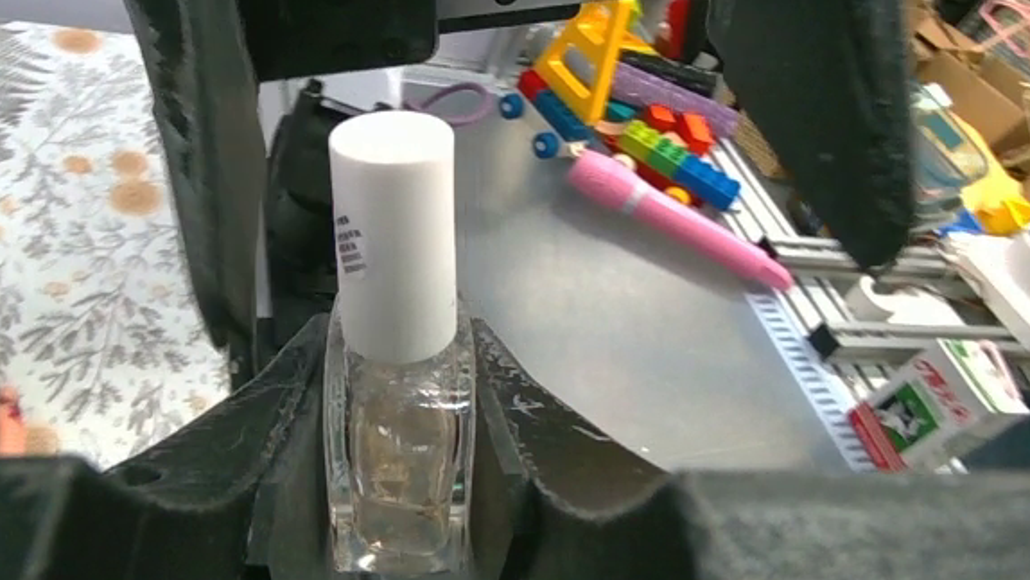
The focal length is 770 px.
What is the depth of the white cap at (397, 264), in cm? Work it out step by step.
True span: about 3.3 cm
Edge pixels: (389, 110), (403, 362)
Span in the image = sqrt((403 - 389)^2 + (362 - 110)^2) = 252 px
Depth = focal length * true span / span in the image = 770 * 3.3 / 252 = 10.1 cm
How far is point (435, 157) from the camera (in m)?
0.090
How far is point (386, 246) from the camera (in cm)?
9.4
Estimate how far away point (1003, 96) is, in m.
2.941
